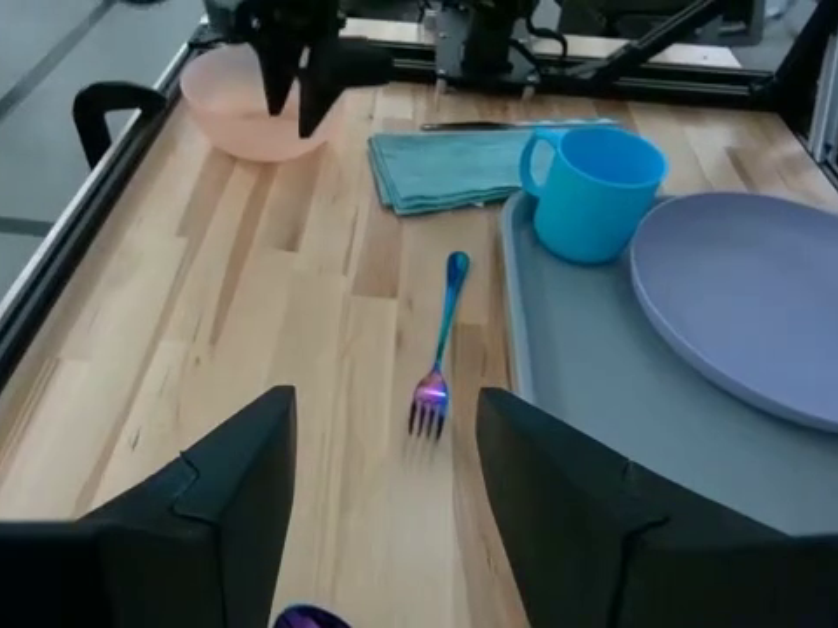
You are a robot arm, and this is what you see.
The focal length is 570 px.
An arm moving in from the image's right side grabs the first object it reaches horizontally. Which is it, the blue cup or the handle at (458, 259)?
Answer:
the blue cup
For someone facing the lens head-on, which arm, left or right, would have to reach across their body to touch the blue cup?
Answer:
right
Which side edge, right or left, would the lavender plate at (765, 276) leave the frame through if it took the shortest horizontal path out?
Answer:
right
